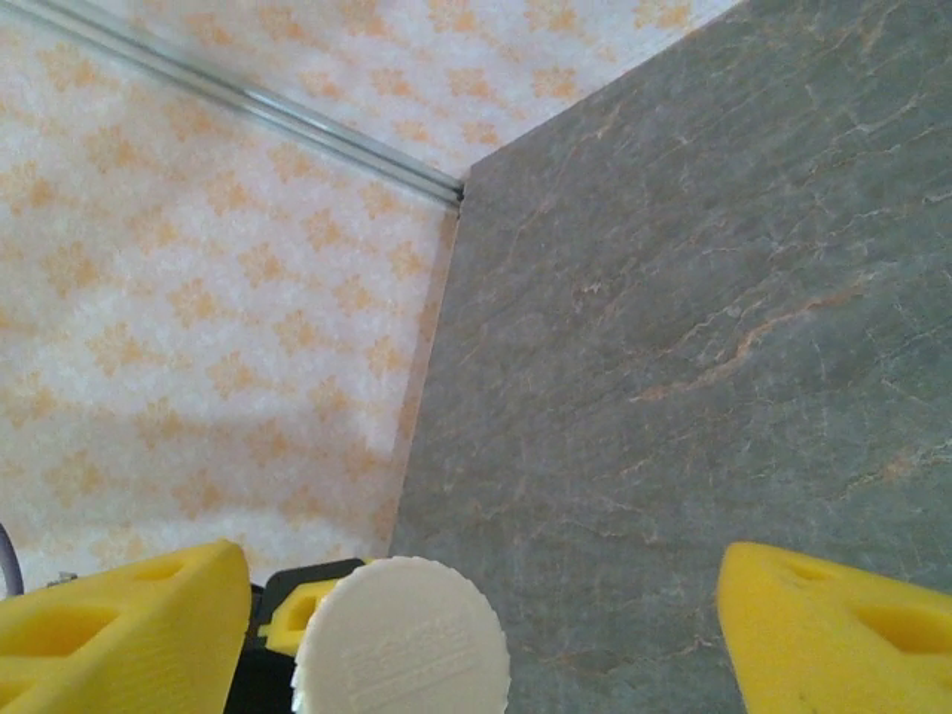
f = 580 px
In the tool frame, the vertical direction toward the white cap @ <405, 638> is down.
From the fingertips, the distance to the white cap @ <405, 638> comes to 4 centimeters.
